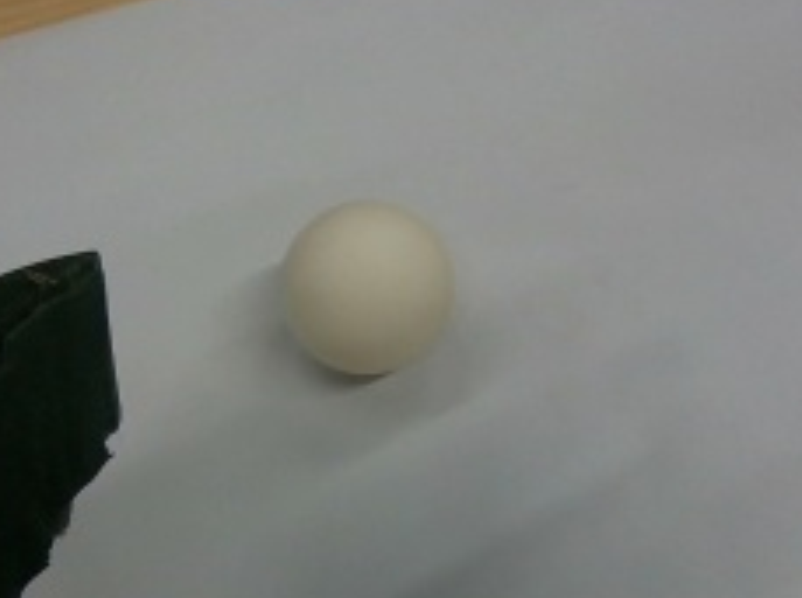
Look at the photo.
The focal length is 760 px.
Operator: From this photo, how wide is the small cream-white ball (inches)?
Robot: 1.5 in.
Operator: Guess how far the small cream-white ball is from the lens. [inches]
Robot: 6.4 in.
